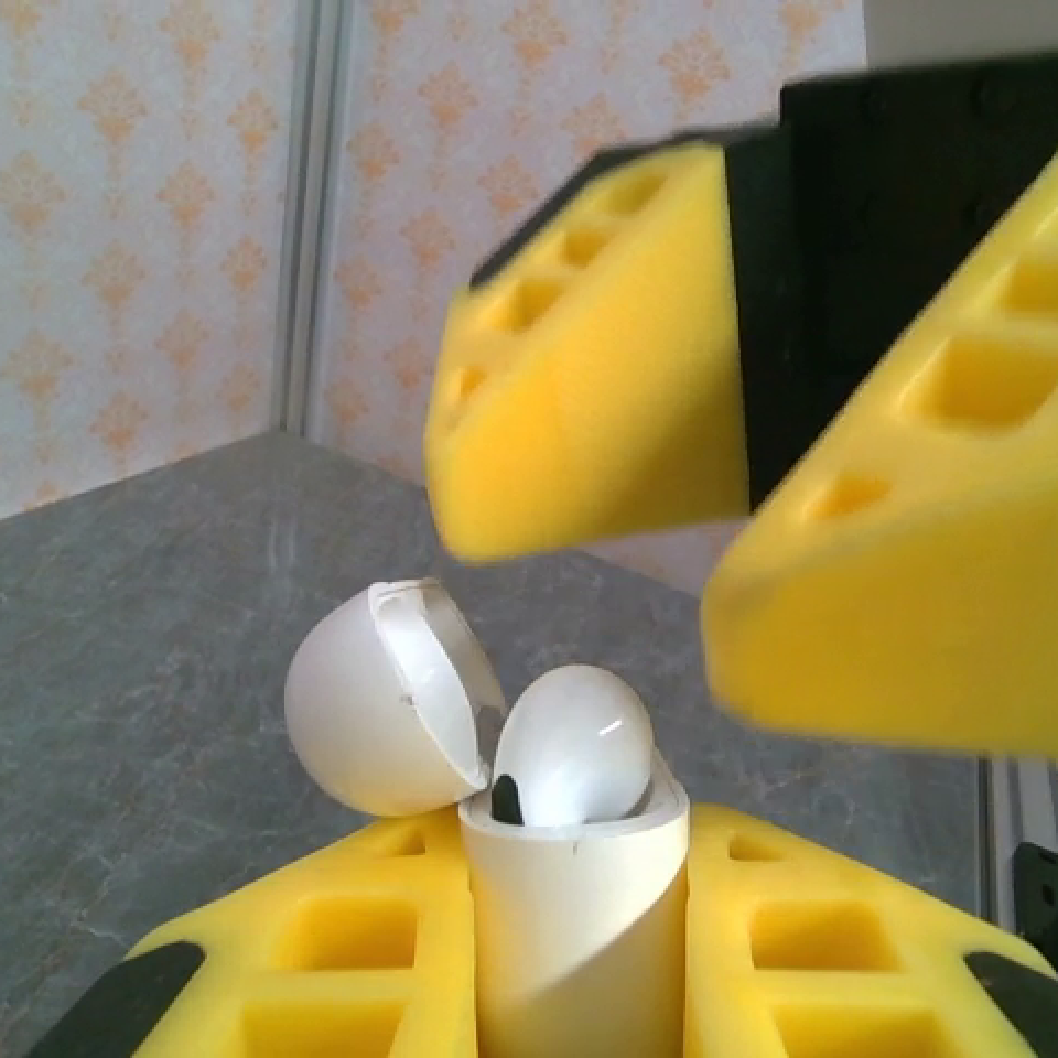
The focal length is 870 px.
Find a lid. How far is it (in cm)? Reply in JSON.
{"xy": [378, 704], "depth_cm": 7.2}
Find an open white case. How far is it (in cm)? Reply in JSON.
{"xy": [560, 924], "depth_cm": 6.9}
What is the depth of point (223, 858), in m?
0.42
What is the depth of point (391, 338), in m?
0.86
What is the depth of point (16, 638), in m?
0.52
